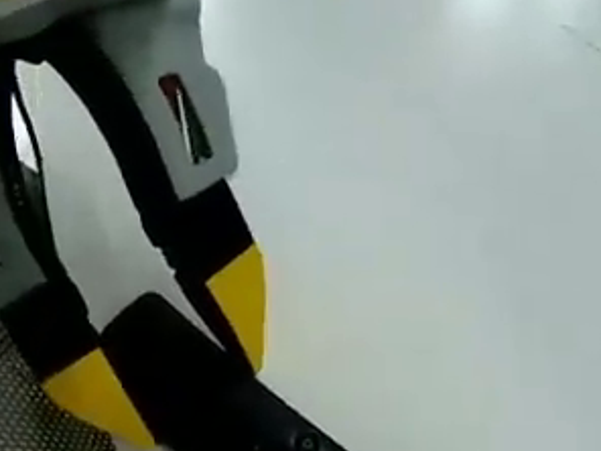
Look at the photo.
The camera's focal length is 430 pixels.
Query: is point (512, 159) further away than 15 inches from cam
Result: No
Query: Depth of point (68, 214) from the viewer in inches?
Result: 8.2 inches
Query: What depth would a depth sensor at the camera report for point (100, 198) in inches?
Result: 8.4 inches
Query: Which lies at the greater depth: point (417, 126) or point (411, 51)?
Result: Point (411, 51)
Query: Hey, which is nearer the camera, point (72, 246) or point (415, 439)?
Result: Point (415, 439)
